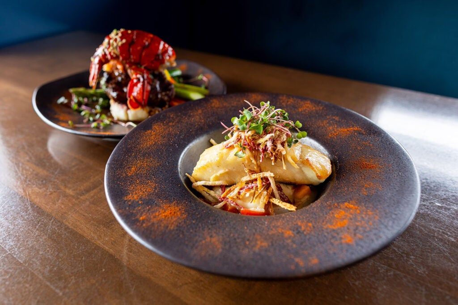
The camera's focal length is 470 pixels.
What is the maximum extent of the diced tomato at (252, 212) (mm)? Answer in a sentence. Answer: At full length, the diced tomato at (252, 212) measures close to 24 mm.
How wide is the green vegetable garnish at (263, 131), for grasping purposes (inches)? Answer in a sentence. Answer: Width-wise, the green vegetable garnish at (263, 131) comes in at 3.0 in.
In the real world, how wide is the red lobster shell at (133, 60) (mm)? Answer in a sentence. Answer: The red lobster shell at (133, 60) is approximately 105 mm in width.
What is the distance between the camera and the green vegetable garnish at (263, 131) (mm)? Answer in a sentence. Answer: The green vegetable garnish at (263, 131) appears at a camera distance of 444 mm.
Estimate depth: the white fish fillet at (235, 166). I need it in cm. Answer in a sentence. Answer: The white fish fillet at (235, 166) is at a depth of 44.6 cm.
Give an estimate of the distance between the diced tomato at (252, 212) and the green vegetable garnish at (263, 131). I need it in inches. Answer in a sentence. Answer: The straight-line distance between the diced tomato at (252, 212) and the green vegetable garnish at (263, 131) is 3.0 in.
